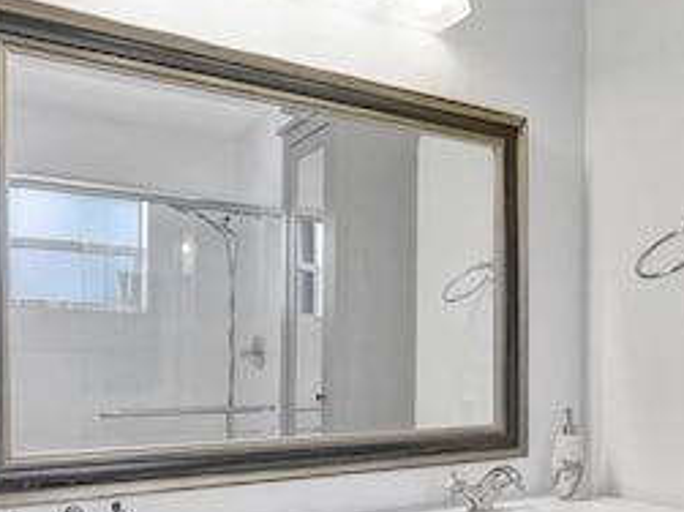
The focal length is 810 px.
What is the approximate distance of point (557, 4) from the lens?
6.67ft

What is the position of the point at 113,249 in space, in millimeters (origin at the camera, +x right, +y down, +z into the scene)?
(-383, -2, 1482)

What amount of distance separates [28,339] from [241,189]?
0.46 meters

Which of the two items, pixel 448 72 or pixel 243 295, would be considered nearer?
pixel 243 295

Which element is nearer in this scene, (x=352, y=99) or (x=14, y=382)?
(x=14, y=382)

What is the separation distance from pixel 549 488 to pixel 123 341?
102 centimetres

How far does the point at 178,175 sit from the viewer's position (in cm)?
157

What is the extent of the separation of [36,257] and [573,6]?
1.39 m

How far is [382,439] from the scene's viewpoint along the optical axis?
168 centimetres

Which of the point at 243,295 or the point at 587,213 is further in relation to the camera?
the point at 587,213

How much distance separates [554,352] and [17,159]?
46.8 inches

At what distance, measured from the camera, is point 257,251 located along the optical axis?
160 cm

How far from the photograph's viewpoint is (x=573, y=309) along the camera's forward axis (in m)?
1.94

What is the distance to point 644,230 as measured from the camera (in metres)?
1.80

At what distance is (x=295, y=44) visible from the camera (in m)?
1.71

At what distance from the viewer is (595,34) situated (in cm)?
202

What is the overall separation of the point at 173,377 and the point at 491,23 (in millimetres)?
1091

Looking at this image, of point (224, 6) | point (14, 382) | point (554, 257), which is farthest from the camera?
point (554, 257)

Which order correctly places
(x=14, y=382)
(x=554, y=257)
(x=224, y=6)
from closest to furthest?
(x=14, y=382) → (x=224, y=6) → (x=554, y=257)

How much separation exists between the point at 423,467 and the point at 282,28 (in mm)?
940

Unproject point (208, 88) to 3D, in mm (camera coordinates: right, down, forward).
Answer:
(-234, -299, 1609)

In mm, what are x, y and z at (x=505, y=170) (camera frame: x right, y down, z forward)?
(390, -196, 1904)

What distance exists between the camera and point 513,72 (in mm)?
1949
